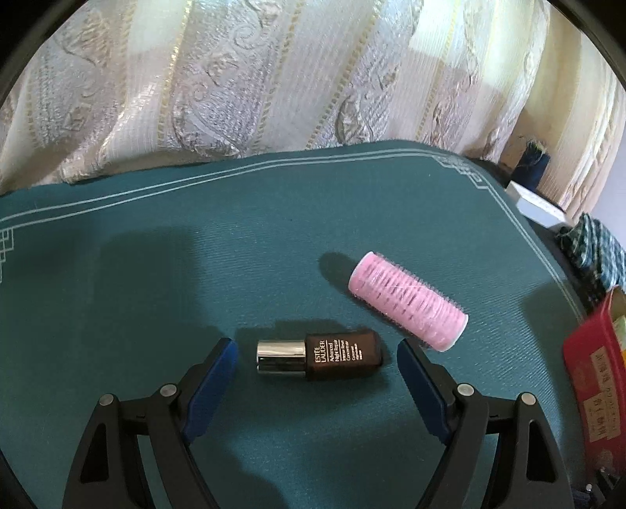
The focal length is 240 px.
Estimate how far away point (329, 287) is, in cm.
14.9
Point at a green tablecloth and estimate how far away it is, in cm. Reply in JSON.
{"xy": [195, 274], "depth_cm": 14.7}
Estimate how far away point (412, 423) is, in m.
0.10
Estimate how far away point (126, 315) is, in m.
0.12
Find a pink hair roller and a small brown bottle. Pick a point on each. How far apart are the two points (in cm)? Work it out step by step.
Pink hair roller: at (407, 301), depth ≈ 12.2 cm
Small brown bottle: at (318, 356), depth ≈ 10.4 cm
Difference across the image ≈ 5.3 cm
Depth difference = 12.2 − 10.4 = 1.8 cm
Total distance = √(difference across the image² + depth difference²) = √(5.3² + 1.8²) = 5.6 cm
